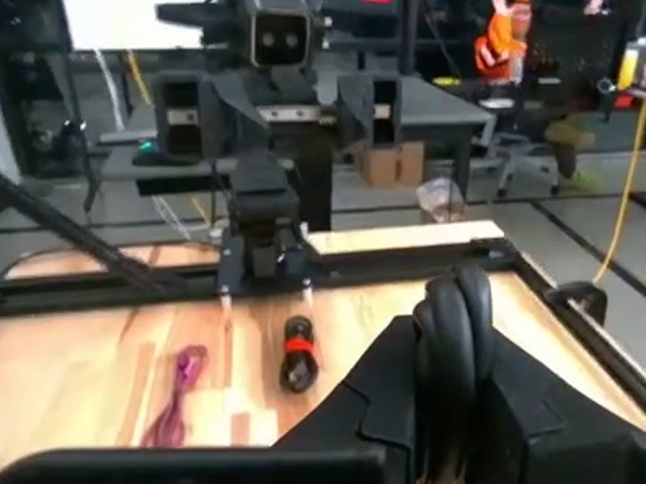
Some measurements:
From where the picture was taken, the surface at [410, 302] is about 0.69 meters away.
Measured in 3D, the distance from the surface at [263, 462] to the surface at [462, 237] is 0.84 meters.
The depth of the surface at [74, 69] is 3.05 meters.
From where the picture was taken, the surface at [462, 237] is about 0.84 meters away.
